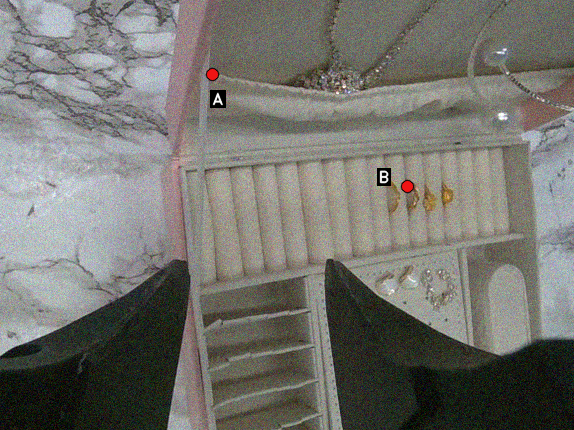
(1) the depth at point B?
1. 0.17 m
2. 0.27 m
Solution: 2.
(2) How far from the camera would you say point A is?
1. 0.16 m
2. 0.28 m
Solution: 1.
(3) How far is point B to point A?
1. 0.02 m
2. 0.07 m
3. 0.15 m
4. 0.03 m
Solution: 3.
